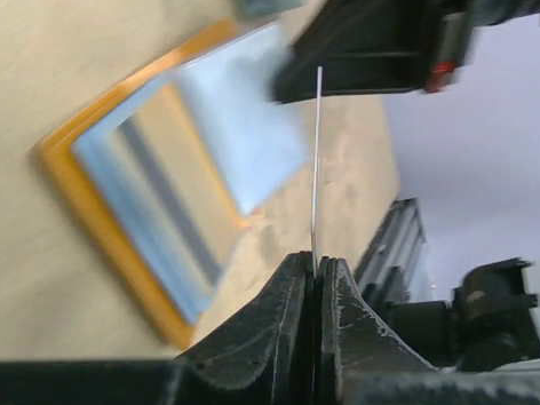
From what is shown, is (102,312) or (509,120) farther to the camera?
(509,120)

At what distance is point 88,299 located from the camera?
19.2 cm

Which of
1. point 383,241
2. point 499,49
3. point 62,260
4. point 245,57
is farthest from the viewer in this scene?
point 499,49

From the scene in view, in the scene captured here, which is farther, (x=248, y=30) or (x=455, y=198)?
(x=455, y=198)

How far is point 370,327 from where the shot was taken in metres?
0.087

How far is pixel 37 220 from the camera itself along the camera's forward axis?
0.583 ft

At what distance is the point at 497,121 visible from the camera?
0.640m

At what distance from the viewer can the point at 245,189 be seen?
28.3 centimetres

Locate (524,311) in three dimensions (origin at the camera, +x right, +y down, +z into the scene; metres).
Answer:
(0.213, 0.092, 0.390)

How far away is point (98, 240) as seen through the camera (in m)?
0.197

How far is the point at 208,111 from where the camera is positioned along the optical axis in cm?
25.8

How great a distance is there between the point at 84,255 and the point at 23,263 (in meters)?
0.024

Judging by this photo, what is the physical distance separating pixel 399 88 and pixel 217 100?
10.1 cm

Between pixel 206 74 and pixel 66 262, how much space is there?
4.64 inches

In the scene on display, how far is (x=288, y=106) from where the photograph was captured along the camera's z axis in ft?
1.005

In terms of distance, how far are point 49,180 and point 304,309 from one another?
4.80 inches

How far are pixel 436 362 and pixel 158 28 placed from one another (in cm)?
36.2

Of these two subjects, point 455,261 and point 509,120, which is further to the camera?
point 455,261

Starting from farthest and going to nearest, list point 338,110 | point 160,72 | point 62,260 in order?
point 338,110, point 160,72, point 62,260

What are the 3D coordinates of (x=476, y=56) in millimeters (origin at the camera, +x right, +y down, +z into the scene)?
(276, -196, 622)

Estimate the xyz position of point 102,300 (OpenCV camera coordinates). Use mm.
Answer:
(-62, 36, 198)

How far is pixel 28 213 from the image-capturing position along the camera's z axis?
175 millimetres

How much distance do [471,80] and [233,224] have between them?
1.660 feet
